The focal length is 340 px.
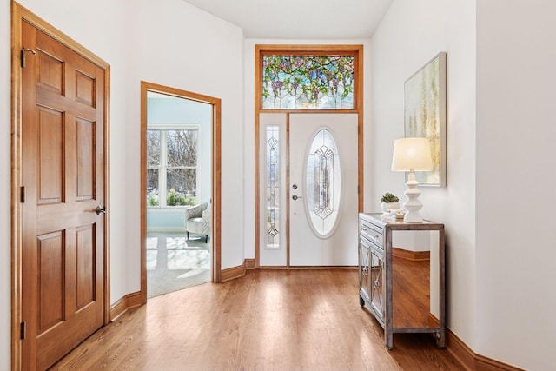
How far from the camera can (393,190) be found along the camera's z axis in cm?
365

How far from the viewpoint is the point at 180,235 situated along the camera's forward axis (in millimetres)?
7160

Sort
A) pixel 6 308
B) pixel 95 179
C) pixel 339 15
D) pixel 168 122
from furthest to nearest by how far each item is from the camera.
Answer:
1. pixel 168 122
2. pixel 339 15
3. pixel 95 179
4. pixel 6 308

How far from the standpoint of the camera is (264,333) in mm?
2666

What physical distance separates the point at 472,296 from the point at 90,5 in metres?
3.33

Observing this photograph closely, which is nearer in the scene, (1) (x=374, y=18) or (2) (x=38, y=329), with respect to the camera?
(2) (x=38, y=329)

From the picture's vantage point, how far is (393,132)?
365 cm

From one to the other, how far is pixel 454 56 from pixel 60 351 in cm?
327

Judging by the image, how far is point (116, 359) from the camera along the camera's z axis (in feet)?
7.43

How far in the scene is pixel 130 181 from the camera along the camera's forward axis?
324cm

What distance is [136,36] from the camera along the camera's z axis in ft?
10.8

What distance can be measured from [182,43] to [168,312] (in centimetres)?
272

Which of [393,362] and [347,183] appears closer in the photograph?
[393,362]

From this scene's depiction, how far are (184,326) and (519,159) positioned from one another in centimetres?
262

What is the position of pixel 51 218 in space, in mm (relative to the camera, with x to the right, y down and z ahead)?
(-1437, 210, 2186)

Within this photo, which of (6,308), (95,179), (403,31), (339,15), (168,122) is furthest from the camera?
(168,122)

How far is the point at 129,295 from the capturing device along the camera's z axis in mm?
3199

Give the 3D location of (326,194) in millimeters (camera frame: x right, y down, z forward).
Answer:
(642, 116, 4586)

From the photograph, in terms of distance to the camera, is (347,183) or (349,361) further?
(347,183)

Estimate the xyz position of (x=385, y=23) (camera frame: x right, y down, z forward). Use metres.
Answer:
(1.23, -1.85, 3.94)

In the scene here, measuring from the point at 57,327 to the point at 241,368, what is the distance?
4.03 feet

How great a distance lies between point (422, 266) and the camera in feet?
8.91

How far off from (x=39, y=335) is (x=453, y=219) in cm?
271
